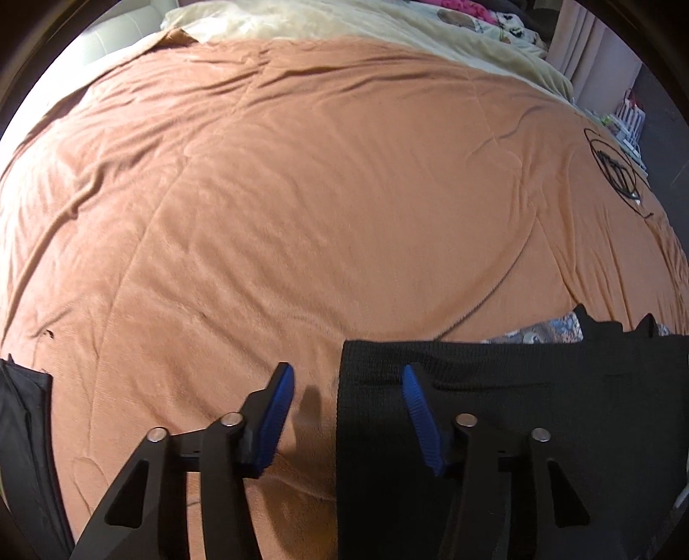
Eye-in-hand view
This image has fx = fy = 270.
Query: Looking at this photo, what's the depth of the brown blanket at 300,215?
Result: 7.6 inches
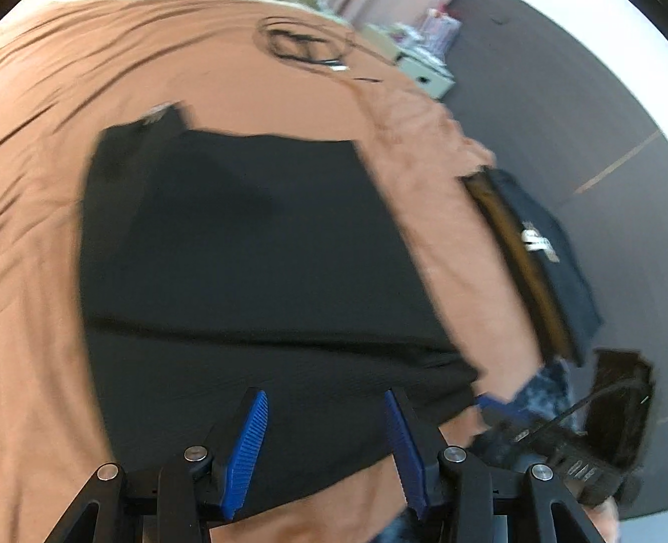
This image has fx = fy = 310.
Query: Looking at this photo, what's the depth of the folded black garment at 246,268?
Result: 7.9 inches
